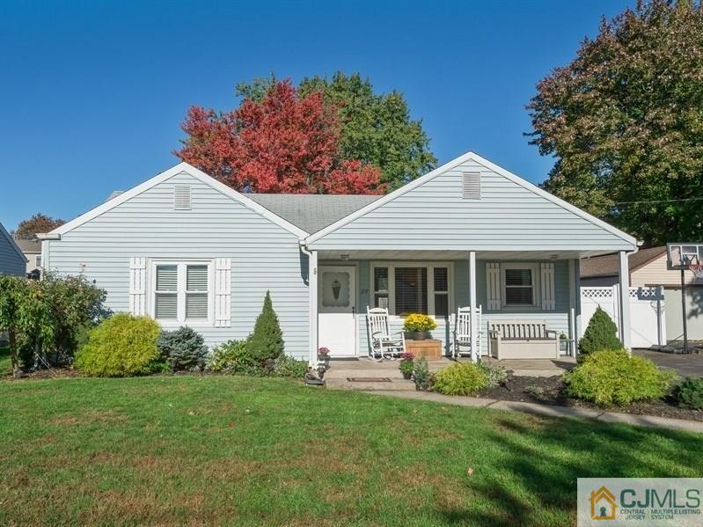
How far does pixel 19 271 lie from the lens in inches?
785

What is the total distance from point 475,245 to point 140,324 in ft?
22.3

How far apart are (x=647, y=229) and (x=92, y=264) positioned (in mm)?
23278

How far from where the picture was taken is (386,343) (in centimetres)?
1200

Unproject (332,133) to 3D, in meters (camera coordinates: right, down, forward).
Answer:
(-0.93, -6.19, 24.81)

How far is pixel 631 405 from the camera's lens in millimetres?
7049

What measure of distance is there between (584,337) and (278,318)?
612cm

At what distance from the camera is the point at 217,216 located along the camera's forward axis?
11233 mm

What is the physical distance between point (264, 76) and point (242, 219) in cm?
2127

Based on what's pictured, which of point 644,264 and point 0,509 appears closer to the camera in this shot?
point 0,509

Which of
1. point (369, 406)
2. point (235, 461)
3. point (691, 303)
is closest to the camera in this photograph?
point (235, 461)

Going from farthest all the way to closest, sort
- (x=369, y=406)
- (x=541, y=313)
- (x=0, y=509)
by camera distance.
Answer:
(x=541, y=313), (x=369, y=406), (x=0, y=509)

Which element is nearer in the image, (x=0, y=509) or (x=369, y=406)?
(x=0, y=509)

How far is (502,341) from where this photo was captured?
11.9 m

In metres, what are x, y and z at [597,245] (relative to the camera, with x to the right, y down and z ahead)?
(5.03, -0.36, 10.79)

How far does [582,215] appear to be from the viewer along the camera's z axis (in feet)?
35.8

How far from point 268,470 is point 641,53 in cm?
2250

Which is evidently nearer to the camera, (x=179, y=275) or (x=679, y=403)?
(x=679, y=403)

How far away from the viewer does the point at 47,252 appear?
35.0 ft

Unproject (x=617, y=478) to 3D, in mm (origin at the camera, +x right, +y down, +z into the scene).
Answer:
(2173, 1757, 4329)

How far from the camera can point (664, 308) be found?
55.0 ft

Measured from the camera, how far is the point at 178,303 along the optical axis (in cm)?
1102

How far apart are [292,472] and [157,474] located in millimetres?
1102
